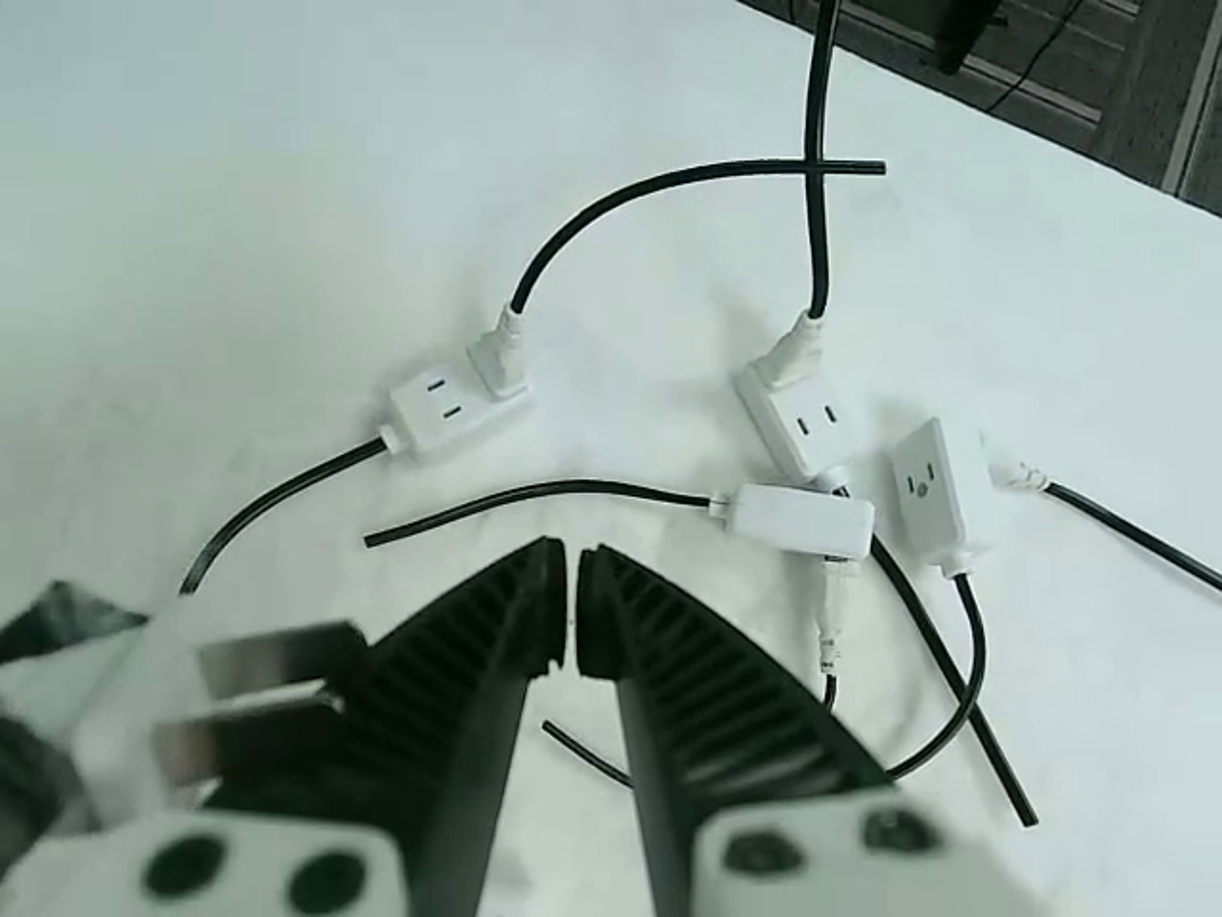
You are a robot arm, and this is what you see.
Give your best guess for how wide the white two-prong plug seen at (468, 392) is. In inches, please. Approximately 1.3 inches.
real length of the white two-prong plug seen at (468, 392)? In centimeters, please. Approximately 6.5 centimeters.
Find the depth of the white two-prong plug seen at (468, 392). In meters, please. Approximately 0.337 meters.
